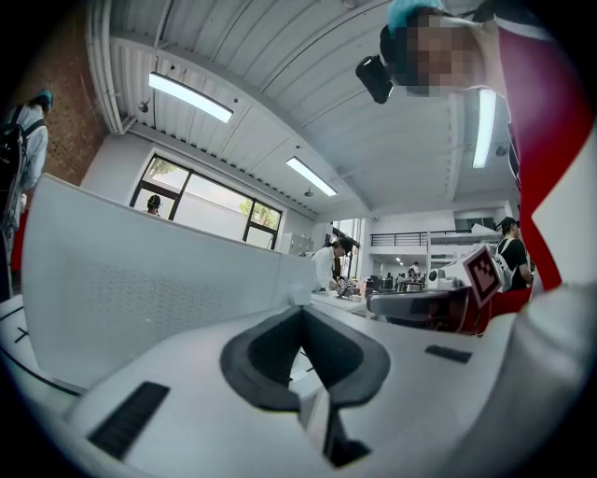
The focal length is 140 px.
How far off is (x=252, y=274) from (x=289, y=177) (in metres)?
3.14

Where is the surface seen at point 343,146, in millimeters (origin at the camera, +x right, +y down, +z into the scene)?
(666, -1395, 1871)

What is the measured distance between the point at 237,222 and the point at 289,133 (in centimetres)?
233.6

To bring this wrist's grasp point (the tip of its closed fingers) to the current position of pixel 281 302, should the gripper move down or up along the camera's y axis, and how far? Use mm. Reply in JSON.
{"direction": "down", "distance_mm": 57}

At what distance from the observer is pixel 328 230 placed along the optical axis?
5022mm

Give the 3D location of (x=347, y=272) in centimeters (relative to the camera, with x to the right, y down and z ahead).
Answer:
(172.4, 125.5, 488.6)

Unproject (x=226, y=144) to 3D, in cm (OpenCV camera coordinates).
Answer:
(-134.8, -171.0, 212.3)

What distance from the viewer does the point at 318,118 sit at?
1496mm

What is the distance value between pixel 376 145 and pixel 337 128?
639mm

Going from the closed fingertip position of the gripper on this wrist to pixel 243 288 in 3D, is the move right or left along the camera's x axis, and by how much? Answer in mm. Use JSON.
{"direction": "left", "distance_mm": 85}

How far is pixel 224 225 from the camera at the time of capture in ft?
9.82

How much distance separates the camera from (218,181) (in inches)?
112.37

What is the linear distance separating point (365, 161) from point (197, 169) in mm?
3292

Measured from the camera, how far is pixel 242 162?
2.63m

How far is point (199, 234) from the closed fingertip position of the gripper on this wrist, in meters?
0.14

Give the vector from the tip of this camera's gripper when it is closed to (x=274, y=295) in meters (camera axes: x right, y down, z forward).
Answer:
(-0.049, 0.040, 0.107)

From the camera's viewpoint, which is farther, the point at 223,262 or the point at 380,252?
the point at 380,252

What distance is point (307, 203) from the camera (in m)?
4.09

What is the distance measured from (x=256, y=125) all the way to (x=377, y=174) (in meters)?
2.20

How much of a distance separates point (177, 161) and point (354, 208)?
4.40 m

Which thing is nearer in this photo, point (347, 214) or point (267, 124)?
point (267, 124)

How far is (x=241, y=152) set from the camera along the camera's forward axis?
234.0cm

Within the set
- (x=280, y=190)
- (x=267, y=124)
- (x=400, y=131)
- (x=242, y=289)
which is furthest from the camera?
(x=280, y=190)

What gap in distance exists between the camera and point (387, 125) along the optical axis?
1353 mm

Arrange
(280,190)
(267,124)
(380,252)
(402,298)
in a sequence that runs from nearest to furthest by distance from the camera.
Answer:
1. (402,298)
2. (267,124)
3. (280,190)
4. (380,252)

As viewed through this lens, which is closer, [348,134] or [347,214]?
[348,134]

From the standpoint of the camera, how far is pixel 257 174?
9.807ft
